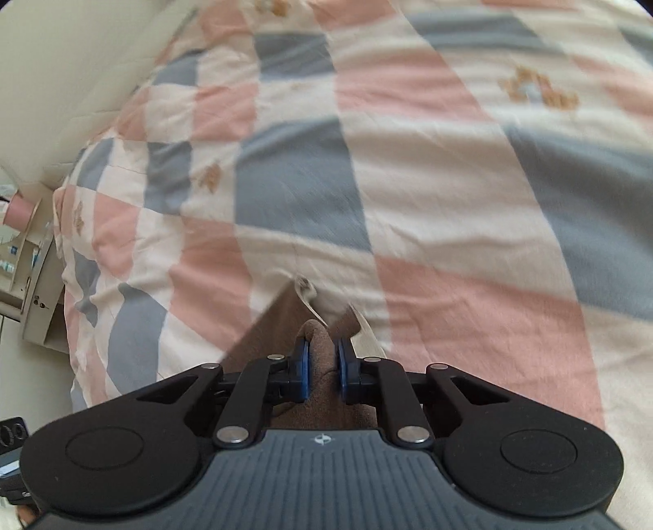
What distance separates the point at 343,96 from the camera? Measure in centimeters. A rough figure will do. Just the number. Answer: 28
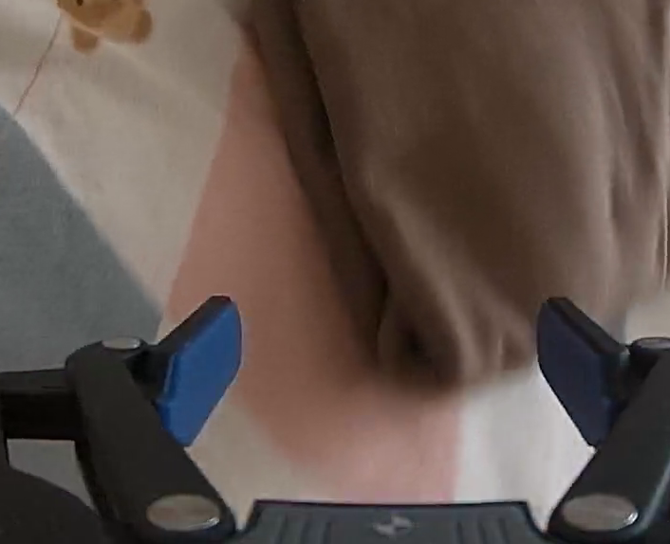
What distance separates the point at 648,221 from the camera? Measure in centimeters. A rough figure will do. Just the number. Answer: 29
